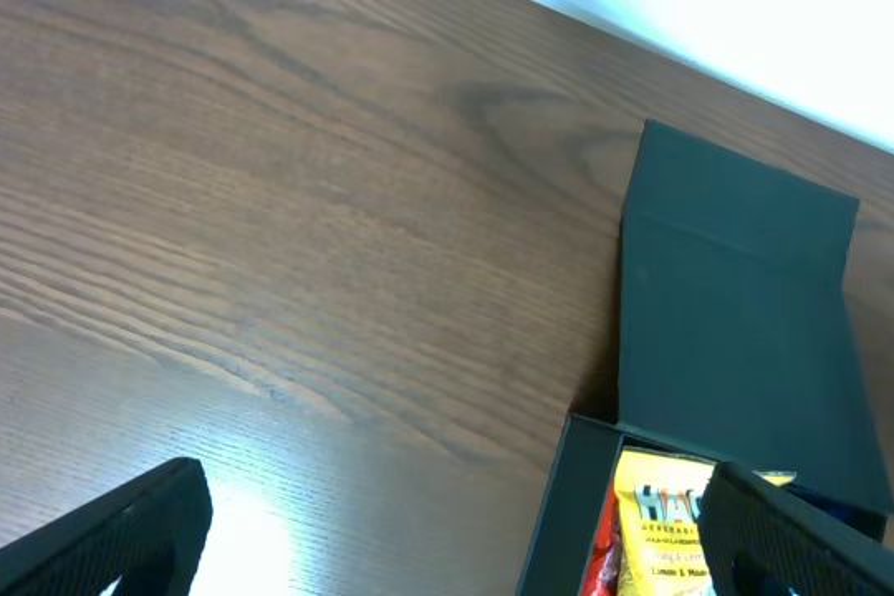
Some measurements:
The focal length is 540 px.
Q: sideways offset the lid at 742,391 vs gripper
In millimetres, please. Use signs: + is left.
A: -197
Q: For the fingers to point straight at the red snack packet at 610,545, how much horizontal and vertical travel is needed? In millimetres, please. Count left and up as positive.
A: [-103, -225]
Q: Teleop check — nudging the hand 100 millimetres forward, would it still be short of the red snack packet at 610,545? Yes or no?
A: Yes.
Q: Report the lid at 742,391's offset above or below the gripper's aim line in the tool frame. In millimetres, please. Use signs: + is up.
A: -143
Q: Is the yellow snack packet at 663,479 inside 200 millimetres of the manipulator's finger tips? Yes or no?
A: No.
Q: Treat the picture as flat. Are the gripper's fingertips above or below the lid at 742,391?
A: Below.
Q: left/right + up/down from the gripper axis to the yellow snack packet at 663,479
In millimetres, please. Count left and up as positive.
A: [-133, -178]
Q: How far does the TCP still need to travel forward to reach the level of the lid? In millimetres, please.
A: 227
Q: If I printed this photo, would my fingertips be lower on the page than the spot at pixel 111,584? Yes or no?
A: No.
